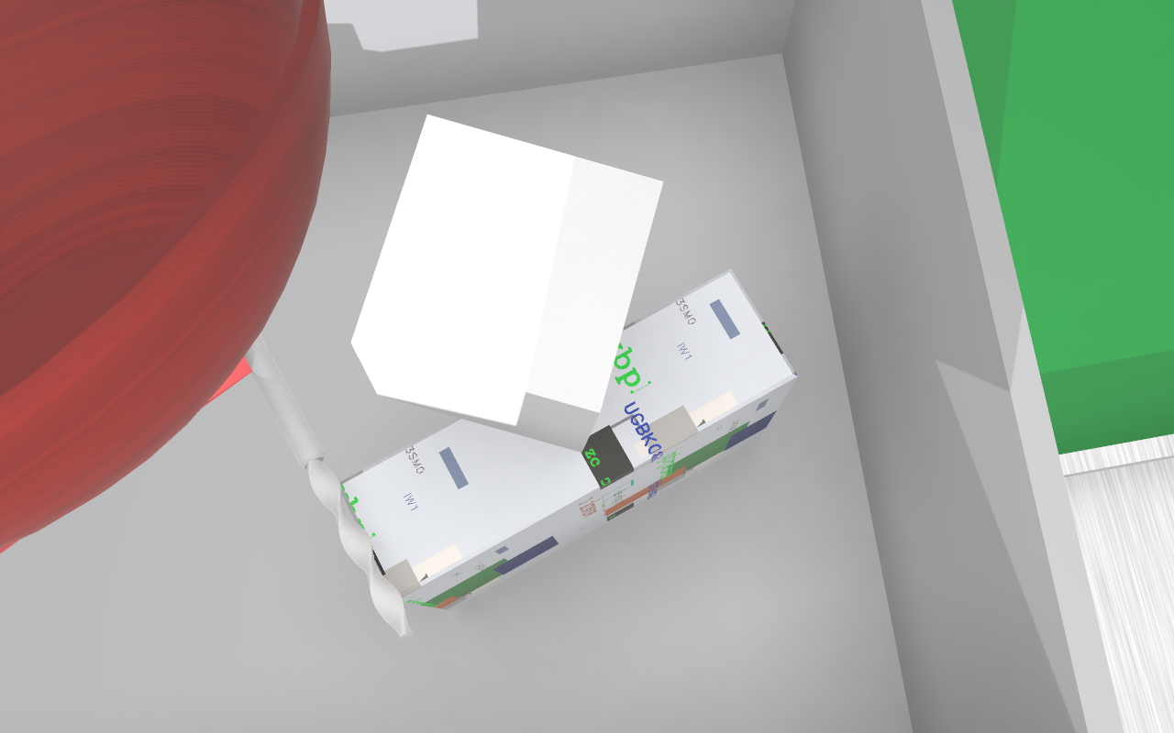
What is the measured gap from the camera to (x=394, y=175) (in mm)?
322

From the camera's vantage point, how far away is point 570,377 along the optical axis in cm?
18.8

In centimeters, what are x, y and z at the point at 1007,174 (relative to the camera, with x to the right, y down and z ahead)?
(11.7, -5.3, 31.8)

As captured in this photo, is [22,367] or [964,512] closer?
[22,367]

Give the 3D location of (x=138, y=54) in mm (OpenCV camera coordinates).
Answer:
(-90, -62, 228)

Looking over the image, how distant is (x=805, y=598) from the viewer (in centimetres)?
29.0

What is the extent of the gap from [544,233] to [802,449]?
0.131 m

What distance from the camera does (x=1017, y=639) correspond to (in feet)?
0.640

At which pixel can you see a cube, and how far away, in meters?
[505,283], 0.191 meters

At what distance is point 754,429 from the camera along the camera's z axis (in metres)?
0.276

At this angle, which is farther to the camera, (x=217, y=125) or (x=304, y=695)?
(x=304, y=695)

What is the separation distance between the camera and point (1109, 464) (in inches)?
11.27

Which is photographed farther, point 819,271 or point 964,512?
point 819,271

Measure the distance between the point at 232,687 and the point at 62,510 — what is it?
145mm

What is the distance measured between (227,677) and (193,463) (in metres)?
0.057

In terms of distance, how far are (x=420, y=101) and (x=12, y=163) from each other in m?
0.119

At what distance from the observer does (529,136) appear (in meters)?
0.323

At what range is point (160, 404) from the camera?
15.2cm
